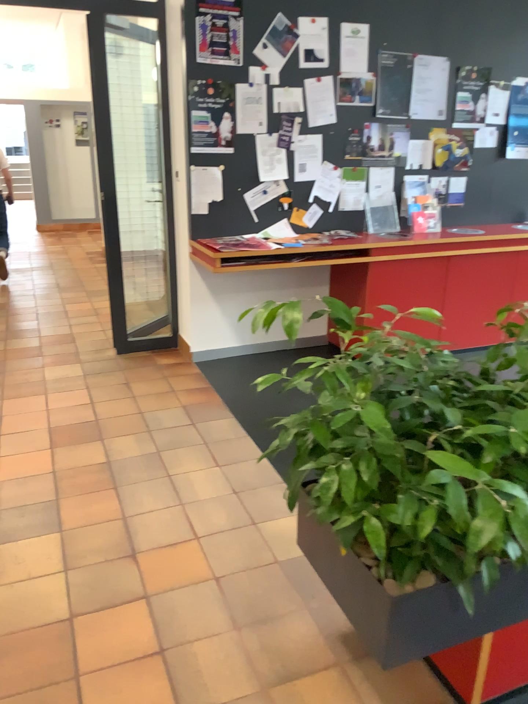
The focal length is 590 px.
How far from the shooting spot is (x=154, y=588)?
207 centimetres

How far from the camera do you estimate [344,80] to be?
157 inches

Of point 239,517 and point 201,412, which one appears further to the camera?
point 201,412

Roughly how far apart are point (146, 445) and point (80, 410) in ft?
2.11

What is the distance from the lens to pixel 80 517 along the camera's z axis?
2.47 metres

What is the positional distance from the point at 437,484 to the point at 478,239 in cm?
337

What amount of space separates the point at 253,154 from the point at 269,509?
7.95 ft

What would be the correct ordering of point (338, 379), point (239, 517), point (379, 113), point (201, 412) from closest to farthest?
point (338, 379) < point (239, 517) < point (201, 412) < point (379, 113)

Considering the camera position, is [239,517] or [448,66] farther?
[448,66]

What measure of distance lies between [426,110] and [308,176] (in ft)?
3.48

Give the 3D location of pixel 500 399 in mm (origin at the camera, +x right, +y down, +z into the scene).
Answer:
(689, 158, 1698)

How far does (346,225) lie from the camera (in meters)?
4.30

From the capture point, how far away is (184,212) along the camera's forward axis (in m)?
3.88

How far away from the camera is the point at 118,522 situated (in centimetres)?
243

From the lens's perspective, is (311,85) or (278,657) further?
(311,85)

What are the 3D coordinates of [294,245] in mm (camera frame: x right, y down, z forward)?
(210, -664, 3908)

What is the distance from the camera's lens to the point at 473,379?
1817 millimetres

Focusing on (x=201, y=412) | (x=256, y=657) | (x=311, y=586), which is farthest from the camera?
(x=201, y=412)

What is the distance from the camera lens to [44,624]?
1.92 m

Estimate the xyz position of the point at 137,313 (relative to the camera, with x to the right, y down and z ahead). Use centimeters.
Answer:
(-103, -25, 482)

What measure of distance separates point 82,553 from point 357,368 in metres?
1.35

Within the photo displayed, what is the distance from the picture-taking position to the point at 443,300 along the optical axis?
4.30 metres

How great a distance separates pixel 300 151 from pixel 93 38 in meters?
1.50
